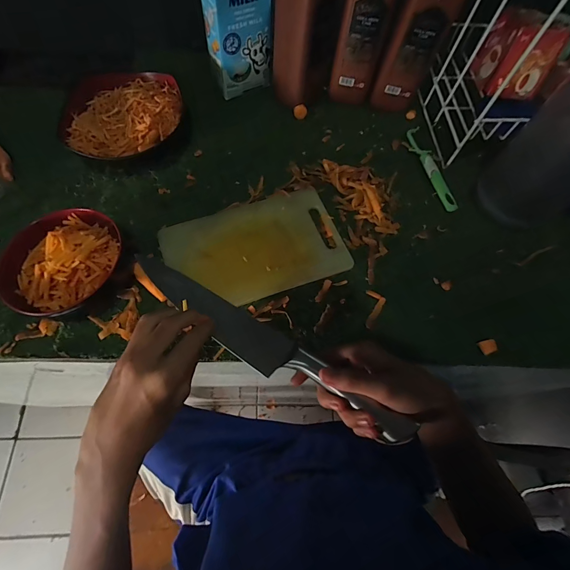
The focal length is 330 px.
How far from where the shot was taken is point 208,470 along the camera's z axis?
0.54 metres

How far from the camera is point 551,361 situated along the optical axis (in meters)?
0.43

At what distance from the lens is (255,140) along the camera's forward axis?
0.55m

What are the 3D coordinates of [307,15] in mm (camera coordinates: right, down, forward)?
(31, -384, 462)

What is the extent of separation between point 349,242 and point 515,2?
0.45 metres

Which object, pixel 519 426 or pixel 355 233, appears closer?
pixel 355 233

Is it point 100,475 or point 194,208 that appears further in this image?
point 194,208

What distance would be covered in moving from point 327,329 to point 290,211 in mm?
183

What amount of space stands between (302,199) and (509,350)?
35.0cm

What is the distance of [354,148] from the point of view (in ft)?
1.85

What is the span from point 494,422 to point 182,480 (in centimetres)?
103.7

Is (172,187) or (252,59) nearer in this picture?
(172,187)

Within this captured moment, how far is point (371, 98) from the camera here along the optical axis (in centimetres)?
59.2

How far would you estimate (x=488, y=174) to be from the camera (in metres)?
0.60

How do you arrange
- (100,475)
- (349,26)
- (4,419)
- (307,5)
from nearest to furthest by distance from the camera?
1. (100,475)
2. (307,5)
3. (349,26)
4. (4,419)

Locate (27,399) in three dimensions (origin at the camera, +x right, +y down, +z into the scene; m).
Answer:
(-0.991, 0.441, 1.222)

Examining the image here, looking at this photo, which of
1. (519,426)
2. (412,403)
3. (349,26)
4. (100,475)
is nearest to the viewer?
(100,475)

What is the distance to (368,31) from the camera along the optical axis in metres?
0.50

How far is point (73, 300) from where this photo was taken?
0.39 meters

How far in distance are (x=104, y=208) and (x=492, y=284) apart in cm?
57.2

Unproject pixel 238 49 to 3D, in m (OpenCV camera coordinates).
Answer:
(-0.078, -0.388, 0.529)

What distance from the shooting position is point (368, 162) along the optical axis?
543 mm

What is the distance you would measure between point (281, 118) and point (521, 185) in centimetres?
41.7
